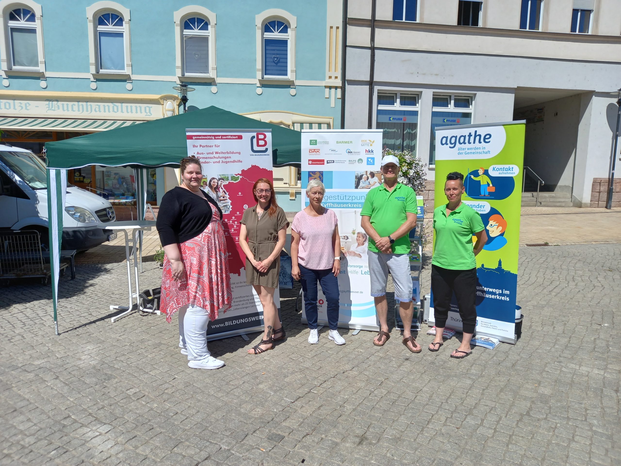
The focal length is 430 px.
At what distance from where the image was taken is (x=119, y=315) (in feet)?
17.9

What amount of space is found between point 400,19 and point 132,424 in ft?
48.1

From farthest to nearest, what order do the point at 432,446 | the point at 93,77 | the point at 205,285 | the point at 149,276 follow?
1. the point at 93,77
2. the point at 149,276
3. the point at 205,285
4. the point at 432,446

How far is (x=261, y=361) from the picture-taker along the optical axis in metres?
4.31

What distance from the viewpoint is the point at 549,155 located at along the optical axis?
17766mm

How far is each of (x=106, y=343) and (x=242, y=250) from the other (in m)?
1.80

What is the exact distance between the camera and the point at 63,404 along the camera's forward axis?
3473mm

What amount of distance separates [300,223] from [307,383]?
160cm

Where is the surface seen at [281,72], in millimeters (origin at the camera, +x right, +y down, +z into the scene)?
(-962, -5316, 14180)

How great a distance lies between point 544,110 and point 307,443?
63.3 feet

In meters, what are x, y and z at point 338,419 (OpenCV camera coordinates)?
(0.21, 1.44, 3.30)

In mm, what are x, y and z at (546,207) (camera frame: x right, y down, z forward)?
(9161, -983, 16578)

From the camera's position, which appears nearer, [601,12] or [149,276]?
[149,276]

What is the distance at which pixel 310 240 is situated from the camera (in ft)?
14.6

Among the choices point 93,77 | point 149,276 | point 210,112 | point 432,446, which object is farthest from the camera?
point 93,77

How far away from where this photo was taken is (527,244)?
33.9ft

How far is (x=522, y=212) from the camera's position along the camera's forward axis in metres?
15.2

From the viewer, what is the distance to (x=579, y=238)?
11016 mm

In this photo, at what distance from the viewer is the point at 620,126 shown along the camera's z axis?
15.8m

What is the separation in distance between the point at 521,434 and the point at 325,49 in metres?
13.2

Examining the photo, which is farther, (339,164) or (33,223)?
(33,223)

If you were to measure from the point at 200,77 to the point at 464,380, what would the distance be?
1266cm

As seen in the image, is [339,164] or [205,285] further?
[339,164]
